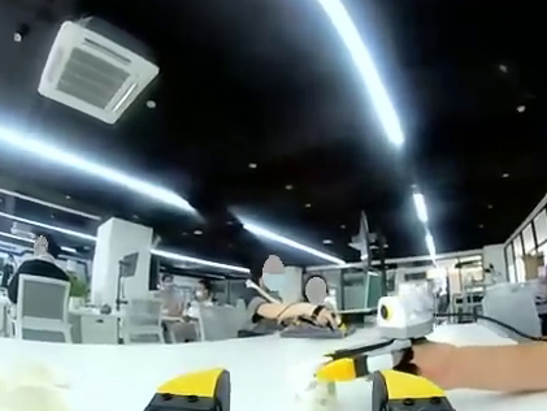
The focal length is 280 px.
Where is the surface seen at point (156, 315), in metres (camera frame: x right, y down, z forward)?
(-1.208, 1.046, 2.442)

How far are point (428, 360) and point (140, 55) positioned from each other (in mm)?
2379

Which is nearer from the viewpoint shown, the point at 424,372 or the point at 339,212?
the point at 424,372

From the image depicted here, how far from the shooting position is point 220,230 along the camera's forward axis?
517.7cm

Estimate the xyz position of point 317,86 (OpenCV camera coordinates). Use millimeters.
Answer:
(360, -1070, 2281)

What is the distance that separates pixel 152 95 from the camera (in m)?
2.333

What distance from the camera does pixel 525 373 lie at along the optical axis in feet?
0.609

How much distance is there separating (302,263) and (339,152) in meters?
2.797

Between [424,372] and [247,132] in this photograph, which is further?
[247,132]

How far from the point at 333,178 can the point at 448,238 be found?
3.108 m

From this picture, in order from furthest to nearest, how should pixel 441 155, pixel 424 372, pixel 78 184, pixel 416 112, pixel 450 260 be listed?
pixel 450 260, pixel 78 184, pixel 441 155, pixel 416 112, pixel 424 372

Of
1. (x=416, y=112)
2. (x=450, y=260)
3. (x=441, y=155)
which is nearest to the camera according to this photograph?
(x=416, y=112)

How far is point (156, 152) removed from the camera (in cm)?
313.1

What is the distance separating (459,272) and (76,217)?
298.61 inches

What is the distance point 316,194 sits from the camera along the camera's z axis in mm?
3992

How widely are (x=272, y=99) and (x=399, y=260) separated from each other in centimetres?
399.7

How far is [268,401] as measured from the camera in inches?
14.26

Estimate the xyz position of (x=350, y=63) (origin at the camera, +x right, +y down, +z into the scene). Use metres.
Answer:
(0.585, -1.200, 2.008)

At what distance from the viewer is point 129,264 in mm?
3474

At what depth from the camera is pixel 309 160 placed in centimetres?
328.6

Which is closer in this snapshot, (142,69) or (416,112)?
(142,69)

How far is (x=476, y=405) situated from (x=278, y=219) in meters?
4.544

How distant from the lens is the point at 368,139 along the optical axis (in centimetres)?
286.0
